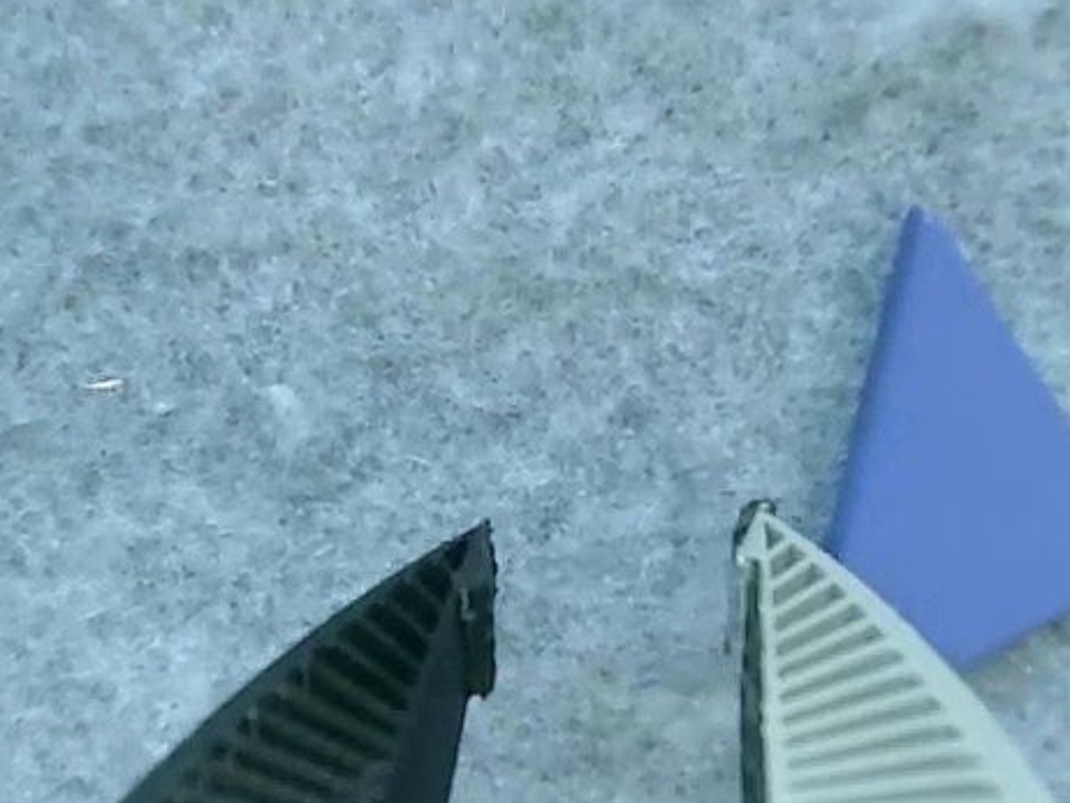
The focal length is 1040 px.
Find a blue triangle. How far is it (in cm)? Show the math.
Position in the image: (980, 519)
Edge pixels: (834, 516), (1042, 383)
Span in the image = sqrt((1042 - 834)^2 + (516 - 383)^2) = 247 px
Actual span: about 2.6 cm
Distance = focal length * actual span / span in the image = 1040 * 2.6 / 247 = 10.9 cm
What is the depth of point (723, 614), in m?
0.132
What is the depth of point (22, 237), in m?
0.138
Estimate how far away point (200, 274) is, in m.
0.135
